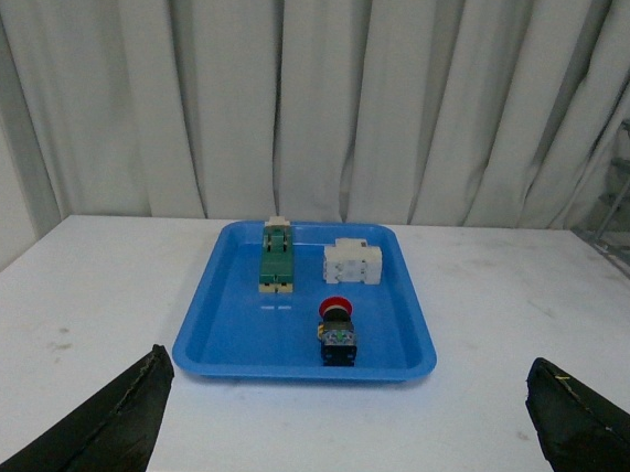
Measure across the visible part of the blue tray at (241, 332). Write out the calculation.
Real size ≈ 25.9 cm
Edge pixels: (193, 299), (418, 303)
Size in the image = sqrt((418 - 193)^2 + (303 - 299)^2) = 225 px
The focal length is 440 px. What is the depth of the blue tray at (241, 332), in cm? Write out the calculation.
Depth = focal length * real size / size in the image = 440 * 25.9 / 225 = 50.6 cm
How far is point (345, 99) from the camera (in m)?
0.623
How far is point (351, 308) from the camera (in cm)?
50.3
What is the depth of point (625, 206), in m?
0.660
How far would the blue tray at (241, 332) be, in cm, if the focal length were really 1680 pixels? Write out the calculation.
Depth = focal length * real size / size in the image = 1680 * 25.9 / 225 = 193.4 cm
